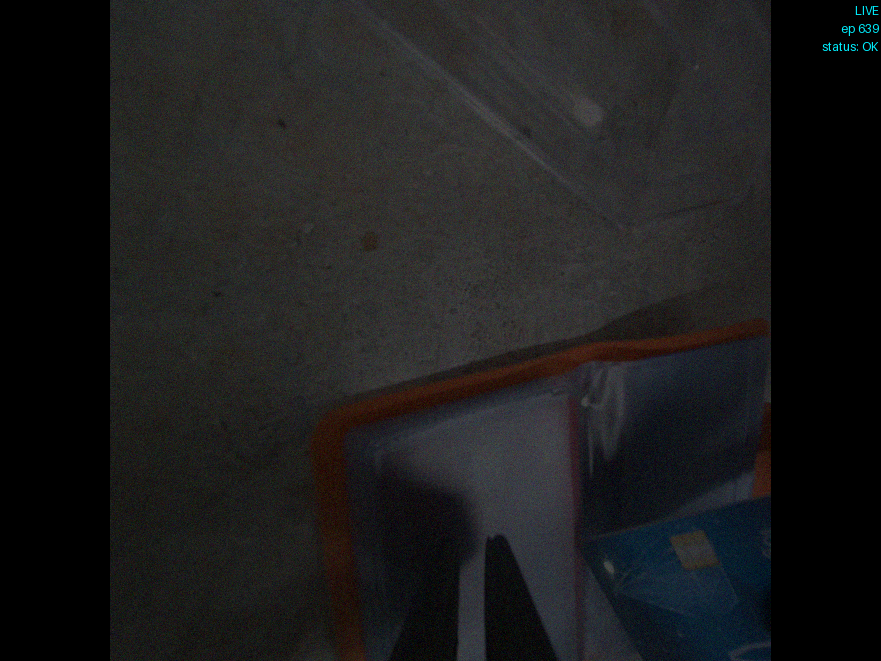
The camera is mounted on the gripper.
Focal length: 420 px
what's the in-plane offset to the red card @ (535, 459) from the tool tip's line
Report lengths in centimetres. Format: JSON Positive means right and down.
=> {"right_cm": 1.9, "down_cm": -0.4}
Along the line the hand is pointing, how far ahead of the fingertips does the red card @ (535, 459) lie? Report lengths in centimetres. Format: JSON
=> {"value_cm": 2.5}
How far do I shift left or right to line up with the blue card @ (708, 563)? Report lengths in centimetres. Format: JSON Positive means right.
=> {"right_cm": 6.7}
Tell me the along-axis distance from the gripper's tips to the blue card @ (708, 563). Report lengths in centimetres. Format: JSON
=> {"value_cm": 1.2}
